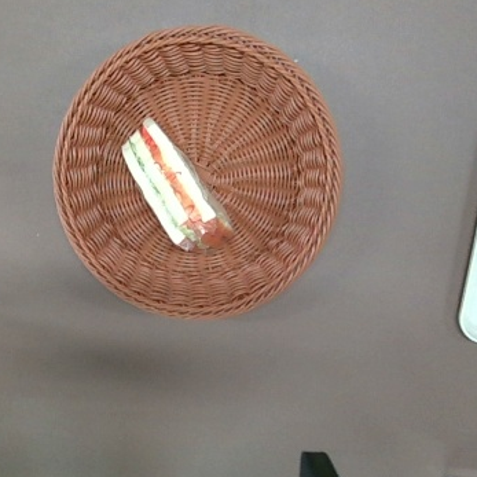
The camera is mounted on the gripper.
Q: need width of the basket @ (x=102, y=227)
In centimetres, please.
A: 29.0
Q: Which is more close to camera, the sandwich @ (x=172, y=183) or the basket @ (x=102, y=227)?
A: sandwich
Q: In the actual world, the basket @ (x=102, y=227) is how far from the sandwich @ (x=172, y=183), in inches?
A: 5.1
